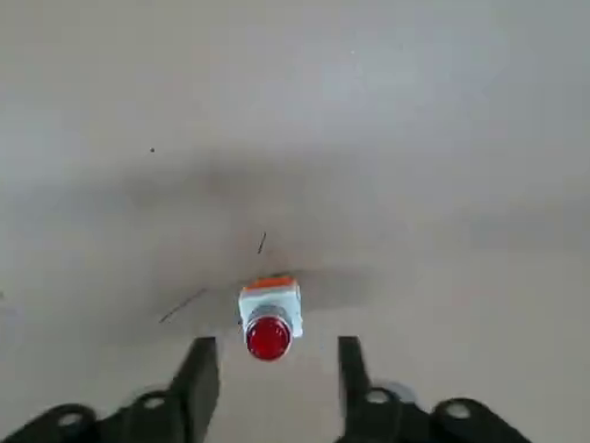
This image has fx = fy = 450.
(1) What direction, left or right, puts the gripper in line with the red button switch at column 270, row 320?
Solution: Measured against the claw, the red button switch at column 270, row 320 lies left.
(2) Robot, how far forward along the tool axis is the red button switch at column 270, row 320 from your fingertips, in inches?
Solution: The along-axis distance from the fingertips to the red button switch at column 270, row 320 works out to 3.9 inches.
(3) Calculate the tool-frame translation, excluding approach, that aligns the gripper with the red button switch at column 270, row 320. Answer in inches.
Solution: The alignment correction needed for the red button switch at column 270, row 320 in the end effector's frame is 0.5 inches to the left and 1.1 inches down.
